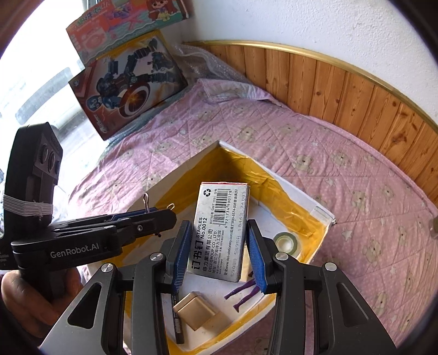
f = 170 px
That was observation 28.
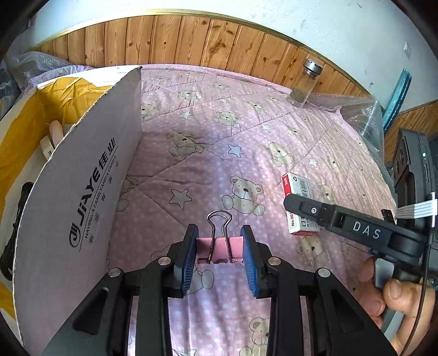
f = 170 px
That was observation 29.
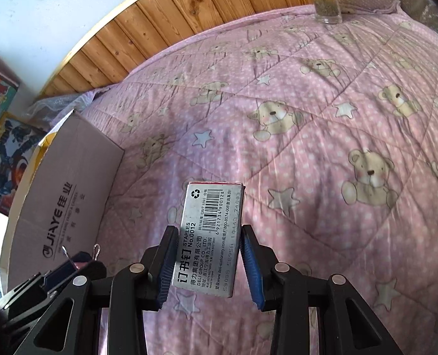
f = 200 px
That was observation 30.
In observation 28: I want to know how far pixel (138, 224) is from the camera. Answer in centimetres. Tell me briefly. About 11.7cm.
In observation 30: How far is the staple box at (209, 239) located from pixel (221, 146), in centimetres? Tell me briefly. About 13.2cm.
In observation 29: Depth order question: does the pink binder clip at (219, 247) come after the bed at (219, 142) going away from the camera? No
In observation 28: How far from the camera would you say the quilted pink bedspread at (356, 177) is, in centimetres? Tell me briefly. Around 32.6cm.
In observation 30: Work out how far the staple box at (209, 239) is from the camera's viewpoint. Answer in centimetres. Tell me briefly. 10.8cm or so.
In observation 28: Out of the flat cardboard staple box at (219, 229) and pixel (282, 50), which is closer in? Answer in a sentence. The flat cardboard staple box at (219, 229) is nearer.
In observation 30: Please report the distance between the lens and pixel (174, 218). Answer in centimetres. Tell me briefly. Roughly 19.9cm.
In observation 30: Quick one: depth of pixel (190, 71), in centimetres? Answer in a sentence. Pixel (190, 71) sits about 35.8cm away.
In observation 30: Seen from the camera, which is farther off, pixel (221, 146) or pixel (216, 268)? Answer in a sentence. My answer is pixel (221, 146).
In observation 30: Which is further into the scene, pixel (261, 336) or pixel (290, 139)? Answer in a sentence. Pixel (290, 139) sits farther back.
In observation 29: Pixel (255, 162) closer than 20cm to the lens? No
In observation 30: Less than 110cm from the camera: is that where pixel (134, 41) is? Yes
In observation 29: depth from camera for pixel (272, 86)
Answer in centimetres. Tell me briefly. Looks like 53.0cm.
